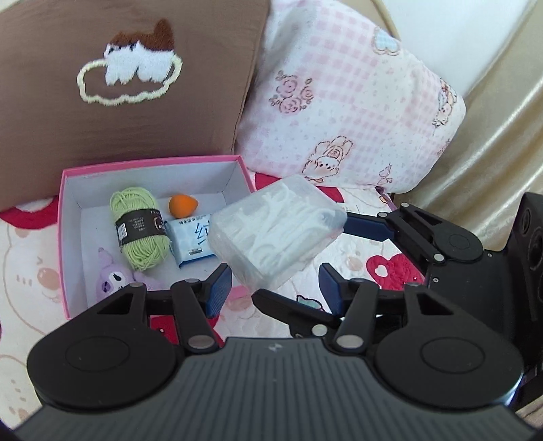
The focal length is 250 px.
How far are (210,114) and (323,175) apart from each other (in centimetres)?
31.6

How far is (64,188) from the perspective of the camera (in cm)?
26.2

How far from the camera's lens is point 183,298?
8.6 cm

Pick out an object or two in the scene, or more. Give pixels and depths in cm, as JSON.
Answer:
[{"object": "tissue pack", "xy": [190, 243], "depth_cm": 39.0}]

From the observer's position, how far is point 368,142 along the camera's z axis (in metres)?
0.55

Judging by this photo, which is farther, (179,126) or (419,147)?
(419,147)

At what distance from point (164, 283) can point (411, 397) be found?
0.38 m

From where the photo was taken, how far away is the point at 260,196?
0.17 metres

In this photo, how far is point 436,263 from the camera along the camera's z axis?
0.13m

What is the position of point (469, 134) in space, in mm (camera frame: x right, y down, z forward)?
(692, -265, 667)

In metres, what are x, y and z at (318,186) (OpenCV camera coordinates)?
(0.107, -0.056, 0.605)

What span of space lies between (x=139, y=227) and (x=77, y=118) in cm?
18.9

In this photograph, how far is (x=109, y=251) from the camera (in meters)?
0.34

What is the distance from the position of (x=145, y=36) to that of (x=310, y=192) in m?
0.30

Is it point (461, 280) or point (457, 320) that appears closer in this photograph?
point (457, 320)

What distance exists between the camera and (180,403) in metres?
0.04

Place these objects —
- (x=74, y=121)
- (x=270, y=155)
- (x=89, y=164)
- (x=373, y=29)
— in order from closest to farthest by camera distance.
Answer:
1. (x=74, y=121)
2. (x=89, y=164)
3. (x=373, y=29)
4. (x=270, y=155)

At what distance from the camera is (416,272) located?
575mm
